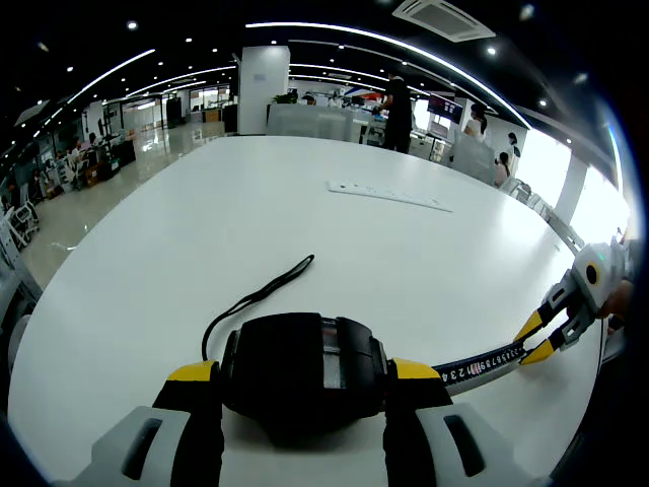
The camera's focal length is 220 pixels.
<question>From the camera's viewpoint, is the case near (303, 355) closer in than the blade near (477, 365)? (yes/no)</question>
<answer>yes</answer>
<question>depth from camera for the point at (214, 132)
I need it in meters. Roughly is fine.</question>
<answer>Maybe 3.88 m.</answer>
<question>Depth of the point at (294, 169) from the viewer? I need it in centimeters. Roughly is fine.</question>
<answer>Close to 46 cm.</answer>
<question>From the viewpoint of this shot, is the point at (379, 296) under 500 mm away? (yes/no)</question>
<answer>yes</answer>
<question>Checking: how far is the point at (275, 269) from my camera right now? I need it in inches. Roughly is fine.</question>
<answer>9 in.</answer>
